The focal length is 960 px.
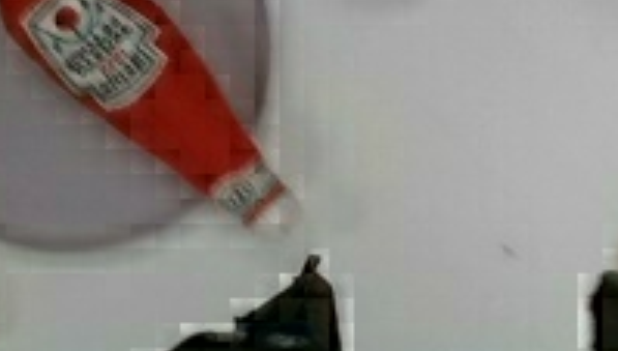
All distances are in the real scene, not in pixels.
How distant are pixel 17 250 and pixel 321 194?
18.8 cm

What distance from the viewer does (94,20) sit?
0.524 m

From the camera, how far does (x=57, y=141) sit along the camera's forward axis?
1.869ft

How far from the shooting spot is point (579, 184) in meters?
0.601

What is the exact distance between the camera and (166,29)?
53.3 centimetres

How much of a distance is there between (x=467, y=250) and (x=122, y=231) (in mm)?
212

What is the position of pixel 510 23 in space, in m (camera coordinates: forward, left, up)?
(0.593, -0.125, 0.094)

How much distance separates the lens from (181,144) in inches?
20.97

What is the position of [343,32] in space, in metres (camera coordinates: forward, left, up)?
(0.583, -0.021, 0.088)

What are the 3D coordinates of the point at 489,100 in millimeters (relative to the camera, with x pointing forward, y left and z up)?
(594, -112, 46)

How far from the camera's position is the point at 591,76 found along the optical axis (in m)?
0.597

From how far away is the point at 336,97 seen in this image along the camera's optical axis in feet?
1.920

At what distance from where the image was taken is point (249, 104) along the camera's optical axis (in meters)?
0.573

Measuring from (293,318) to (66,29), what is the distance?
41.9 cm

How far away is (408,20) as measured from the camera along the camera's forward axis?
0.586m

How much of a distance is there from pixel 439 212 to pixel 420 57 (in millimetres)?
97

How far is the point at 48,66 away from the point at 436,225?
0.251 metres

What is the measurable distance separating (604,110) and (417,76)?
0.118 m
